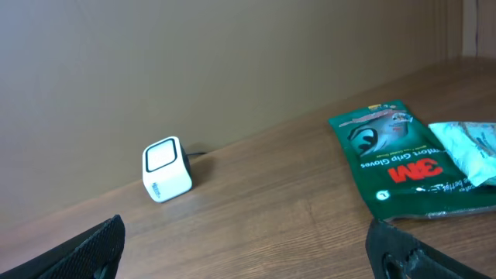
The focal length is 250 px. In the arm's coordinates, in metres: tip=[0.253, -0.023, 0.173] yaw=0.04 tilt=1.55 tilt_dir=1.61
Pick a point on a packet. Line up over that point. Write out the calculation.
Packet: pixel (412, 183)
Spot straight below the gripper: below the picture
Gap right in the picture ≈ 0.152 m
Gap up in the picture ≈ 0.184 m
Picture right, in the arm's axes = (cos(yaw), sin(yaw)) = (cos(0.04), sin(0.04)) = (0.999, 0.040)
Picture up, in the arm's axes = (-sin(yaw), cos(yaw)) = (-0.040, 0.999)
Move = gap right × picture right + gap up × picture up = 0.152 × (0.999, 0.040) + 0.184 × (-0.040, 0.999) = (0.144, 0.190) m
New position = tip + move = (0.253, -0.023) + (0.144, 0.190) = (0.397, 0.167) m
Length of the move = √(0.144² + 0.190²) = 0.238 m
Lined up already (within 0.02 m)? 0.238 ≥ 0.02, so no
